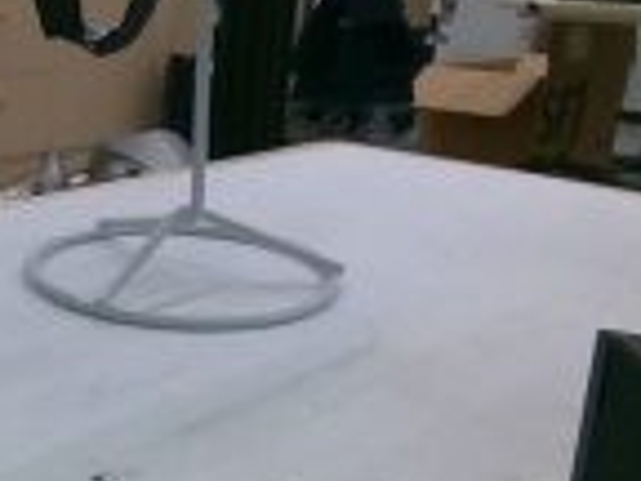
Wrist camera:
Q1. If I'm looking through this camera, how far away is pixel 331,407?
A1. 0.319 meters

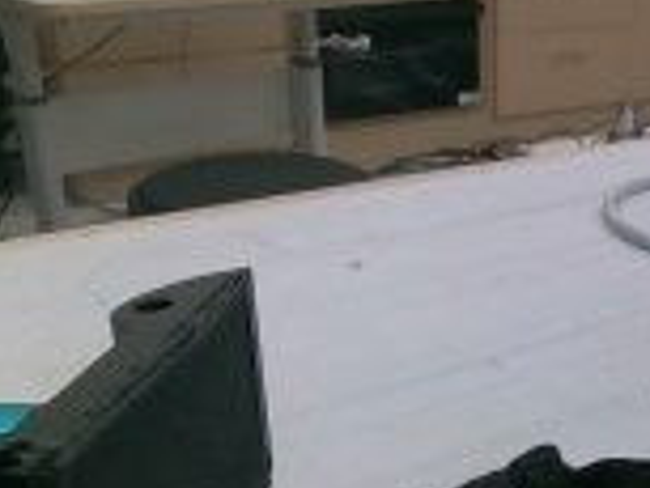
Q2. If I'm looking through this camera, how far away is pixel 613,159?
A2. 0.506 meters

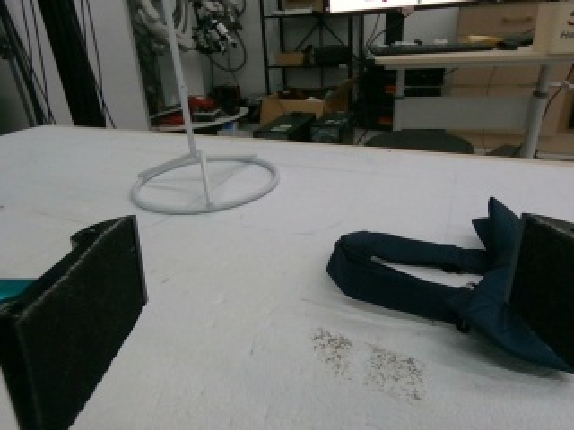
Q3. If I'm looking through this camera, how far away is pixel 449,60?
A3. 1.278 meters

